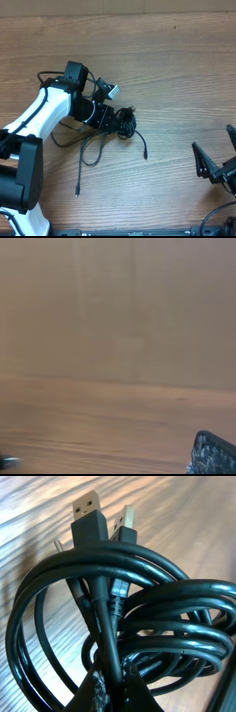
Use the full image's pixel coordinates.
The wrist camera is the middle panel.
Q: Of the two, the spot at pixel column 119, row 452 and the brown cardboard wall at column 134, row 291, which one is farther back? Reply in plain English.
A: Measured from the camera, the farther of the spot at pixel column 119, row 452 and the brown cardboard wall at column 134, row 291 is the brown cardboard wall at column 134, row 291.
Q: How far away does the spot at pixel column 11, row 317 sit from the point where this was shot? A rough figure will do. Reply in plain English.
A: The spot at pixel column 11, row 317 lies at roughly 74 cm from the camera.
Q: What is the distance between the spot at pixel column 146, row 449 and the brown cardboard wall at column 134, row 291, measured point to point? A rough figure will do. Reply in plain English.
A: The spot at pixel column 146, row 449 and the brown cardboard wall at column 134, row 291 are 34 cm apart.
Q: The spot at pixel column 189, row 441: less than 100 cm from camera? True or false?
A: True
